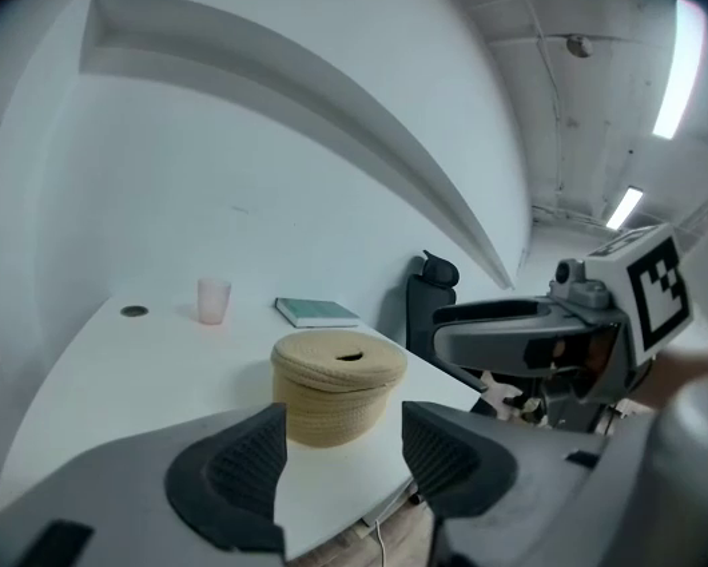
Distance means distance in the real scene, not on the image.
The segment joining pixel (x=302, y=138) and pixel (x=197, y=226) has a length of 0.42 m.
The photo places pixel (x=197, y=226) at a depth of 0.45 m.
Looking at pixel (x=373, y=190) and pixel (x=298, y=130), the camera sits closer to pixel (x=298, y=130).
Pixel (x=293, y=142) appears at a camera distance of 0.55 m.
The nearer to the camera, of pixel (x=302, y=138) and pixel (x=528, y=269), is pixel (x=302, y=138).
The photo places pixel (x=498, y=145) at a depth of 1.31 m.
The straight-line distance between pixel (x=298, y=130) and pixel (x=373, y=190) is 0.37 m.
